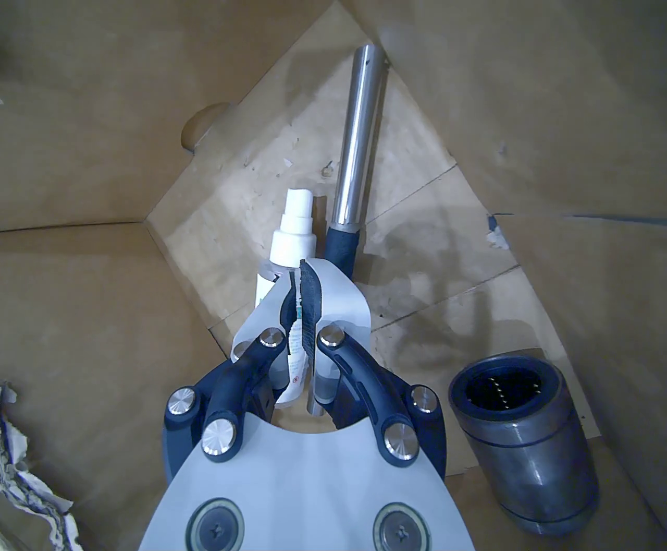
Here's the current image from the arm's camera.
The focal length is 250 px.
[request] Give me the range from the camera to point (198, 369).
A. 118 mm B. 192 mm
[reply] B
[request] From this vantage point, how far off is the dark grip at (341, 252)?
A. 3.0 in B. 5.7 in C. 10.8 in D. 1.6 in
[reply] B
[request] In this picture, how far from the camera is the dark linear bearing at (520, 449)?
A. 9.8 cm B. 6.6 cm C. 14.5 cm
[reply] A
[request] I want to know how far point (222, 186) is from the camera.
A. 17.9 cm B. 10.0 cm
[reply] A
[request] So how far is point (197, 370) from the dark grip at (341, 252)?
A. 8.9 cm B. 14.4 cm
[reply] B
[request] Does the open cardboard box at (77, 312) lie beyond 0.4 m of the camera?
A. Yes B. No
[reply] B
